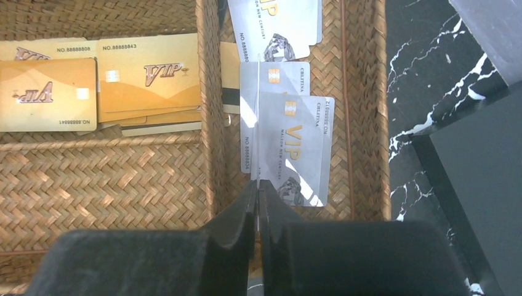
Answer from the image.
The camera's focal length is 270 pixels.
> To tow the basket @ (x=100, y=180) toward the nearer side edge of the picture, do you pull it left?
Yes
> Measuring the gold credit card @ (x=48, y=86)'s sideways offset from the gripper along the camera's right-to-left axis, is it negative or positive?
Positive
